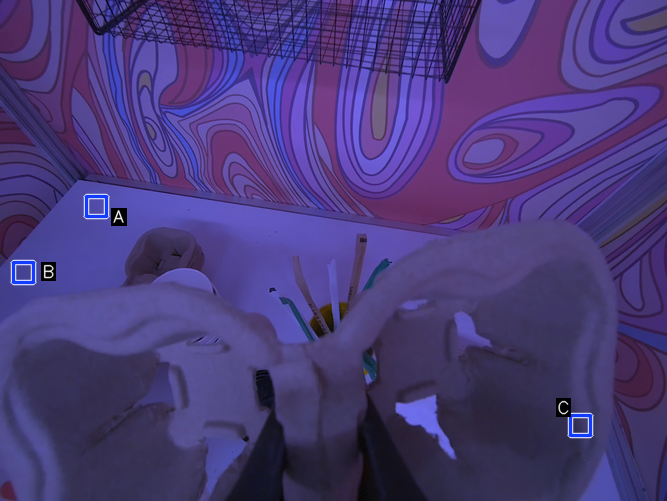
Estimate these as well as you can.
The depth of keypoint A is 0.64 metres.
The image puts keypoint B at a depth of 0.53 metres.
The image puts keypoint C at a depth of 0.10 metres.
